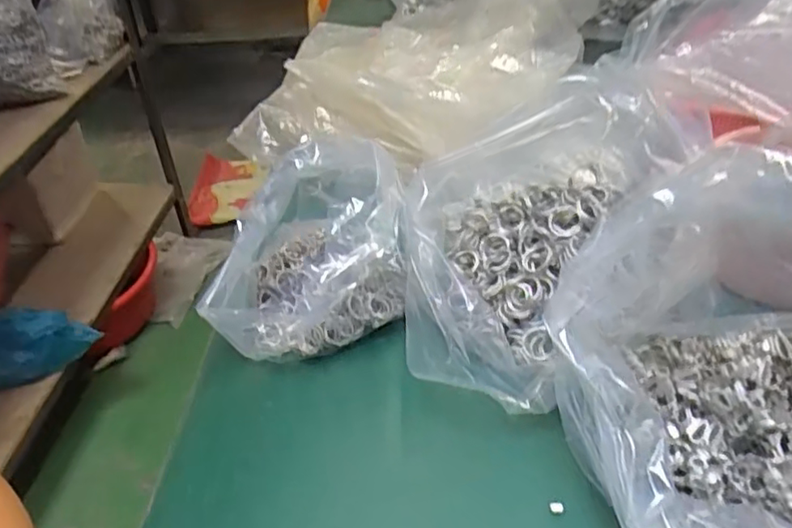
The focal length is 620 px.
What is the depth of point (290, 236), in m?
0.404
